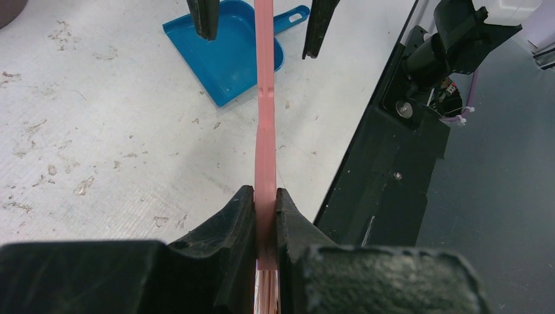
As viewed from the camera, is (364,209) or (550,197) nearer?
(364,209)

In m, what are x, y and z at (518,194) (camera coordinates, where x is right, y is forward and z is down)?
(0.397, 0.459, 0.056)

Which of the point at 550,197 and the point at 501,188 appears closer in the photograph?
the point at 501,188

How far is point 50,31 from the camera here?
1.002 feet

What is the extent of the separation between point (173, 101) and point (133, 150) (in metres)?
0.07

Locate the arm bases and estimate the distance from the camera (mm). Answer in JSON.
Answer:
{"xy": [386, 163], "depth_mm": 392}

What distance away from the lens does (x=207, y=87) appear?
34.1 centimetres

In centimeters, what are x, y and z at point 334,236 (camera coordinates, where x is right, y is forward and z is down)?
(7.1, 33.9, 9.1)

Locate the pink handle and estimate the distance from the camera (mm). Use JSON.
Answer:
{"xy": [264, 98], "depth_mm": 144}

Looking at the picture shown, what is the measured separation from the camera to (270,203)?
12.5cm

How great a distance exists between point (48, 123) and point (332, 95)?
334 mm

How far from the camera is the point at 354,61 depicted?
430 mm

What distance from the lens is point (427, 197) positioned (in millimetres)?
398

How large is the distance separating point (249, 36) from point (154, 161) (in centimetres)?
21.0

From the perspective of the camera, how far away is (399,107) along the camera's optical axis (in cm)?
42.4

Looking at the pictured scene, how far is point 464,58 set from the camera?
0.35 metres

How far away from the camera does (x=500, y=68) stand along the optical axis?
21.34 inches

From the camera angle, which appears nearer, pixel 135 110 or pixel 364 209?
pixel 135 110

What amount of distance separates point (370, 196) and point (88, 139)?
0.33 m
